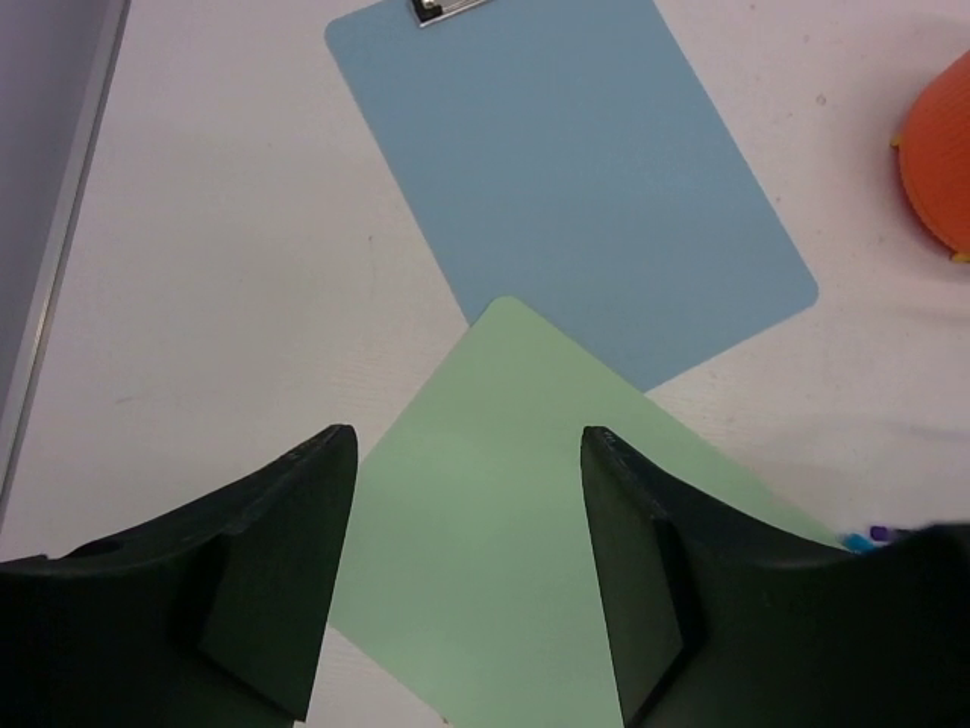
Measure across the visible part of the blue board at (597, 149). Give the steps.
True span ≈ 21.5 cm
Edges: (427, 240), (704, 93)
Span in the image = √((704 - 427)² + (240 - 93)²) = 314 px
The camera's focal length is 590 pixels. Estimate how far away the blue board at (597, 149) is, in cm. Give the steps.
Depth = focal length · true span / span in the image = 590 · 21.5 / 314 = 40.4 cm
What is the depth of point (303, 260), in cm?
36.7
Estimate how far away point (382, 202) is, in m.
0.375
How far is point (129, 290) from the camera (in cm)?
35.9
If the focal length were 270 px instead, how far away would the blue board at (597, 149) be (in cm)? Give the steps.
Depth = focal length · true span / span in the image = 270 · 21.5 / 314 = 18.5 cm
